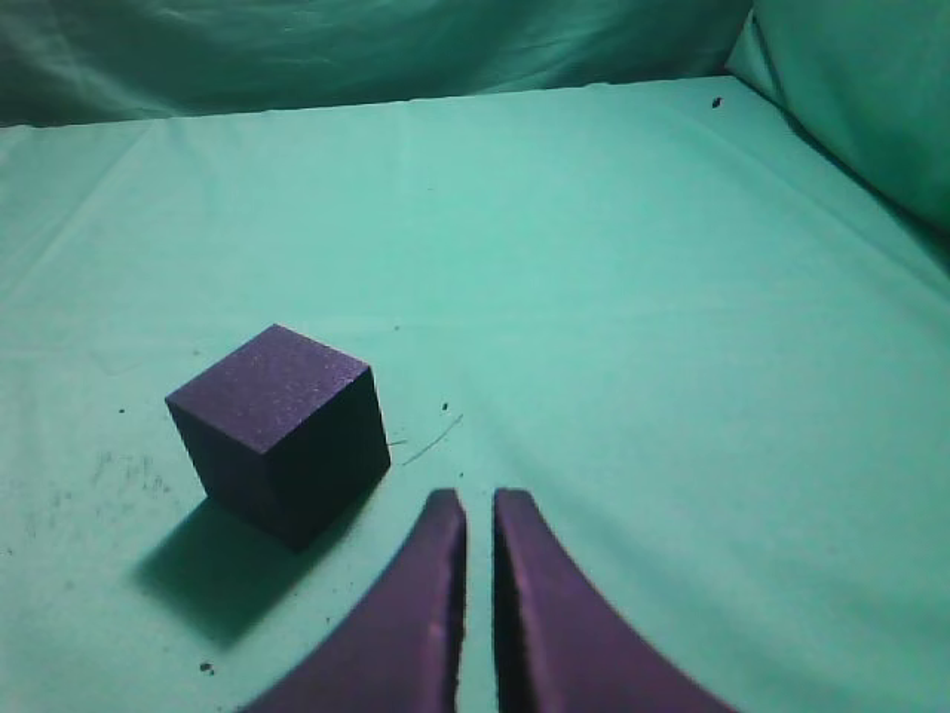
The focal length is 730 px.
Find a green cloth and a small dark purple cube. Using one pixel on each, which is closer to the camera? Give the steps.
Green cloth: at (680, 334), depth ≈ 37.1 cm
Small dark purple cube: at (278, 424), depth ≈ 25.5 cm
Comparison: 25.5 < 37.1
Answer: small dark purple cube
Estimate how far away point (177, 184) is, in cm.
57.2
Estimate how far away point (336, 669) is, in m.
0.068
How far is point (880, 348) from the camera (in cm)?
35.2
